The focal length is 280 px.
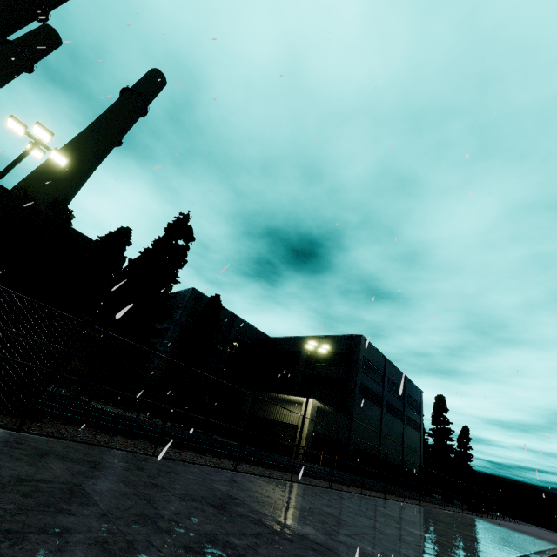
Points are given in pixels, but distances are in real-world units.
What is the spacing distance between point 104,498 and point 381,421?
1576 inches

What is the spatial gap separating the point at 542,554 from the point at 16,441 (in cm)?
1531

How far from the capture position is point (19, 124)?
485 inches

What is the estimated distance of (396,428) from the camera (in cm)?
3956

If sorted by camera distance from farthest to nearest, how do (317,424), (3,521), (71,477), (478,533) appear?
(317,424), (478,533), (71,477), (3,521)

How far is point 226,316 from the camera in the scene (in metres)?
40.2

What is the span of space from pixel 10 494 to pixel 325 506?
598cm

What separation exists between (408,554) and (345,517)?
1.71 metres

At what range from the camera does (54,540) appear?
185 centimetres

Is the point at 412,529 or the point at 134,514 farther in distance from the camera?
the point at 412,529

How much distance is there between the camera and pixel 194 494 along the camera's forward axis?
13.0 feet

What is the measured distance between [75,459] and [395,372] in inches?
1788

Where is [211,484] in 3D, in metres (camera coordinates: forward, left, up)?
(4.98, 1.19, -3.68)

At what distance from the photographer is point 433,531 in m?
7.41

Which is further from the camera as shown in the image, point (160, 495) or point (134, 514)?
point (160, 495)

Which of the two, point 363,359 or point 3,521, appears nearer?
point 3,521

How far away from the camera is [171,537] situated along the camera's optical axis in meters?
2.40

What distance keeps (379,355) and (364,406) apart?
8121 mm

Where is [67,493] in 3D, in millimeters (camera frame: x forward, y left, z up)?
(2662, 2017, -2059)

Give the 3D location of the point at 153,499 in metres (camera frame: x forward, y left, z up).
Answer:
(3.25, 1.46, -2.58)

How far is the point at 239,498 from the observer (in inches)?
180

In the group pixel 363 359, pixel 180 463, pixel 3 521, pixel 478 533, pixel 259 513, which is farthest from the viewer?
pixel 363 359

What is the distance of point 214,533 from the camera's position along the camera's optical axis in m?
2.77
